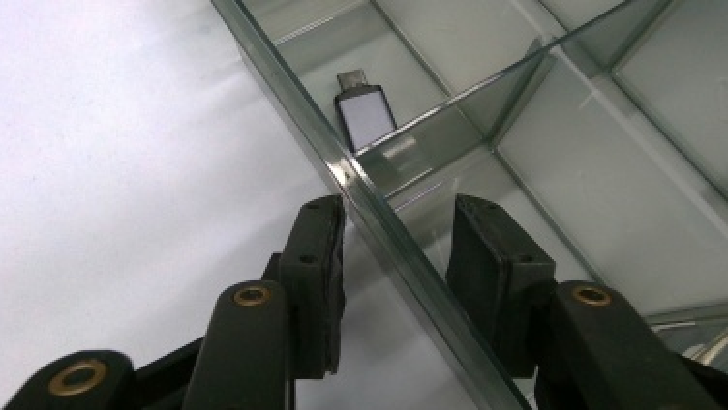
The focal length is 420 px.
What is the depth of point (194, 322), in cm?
10.5
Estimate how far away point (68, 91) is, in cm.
12.2
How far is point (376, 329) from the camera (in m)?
0.11
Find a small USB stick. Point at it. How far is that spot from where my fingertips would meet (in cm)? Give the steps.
Where the fingertips would meet: at (409, 239), depth ≈ 11.2 cm
Small USB stick: at (361, 103), depth ≈ 11.6 cm
Ahead = object depth − fingertip depth = 11.6 − 11.2 = 0.4 cm
Right of the fingertips ≈ -1.3 cm
Down from the fingertips ≈ -3.7 cm
Straight-line distance = √(ahead² + right² + down²) = √(0.4² + (-1.3)² + (-3.7)²) = 3.9 cm
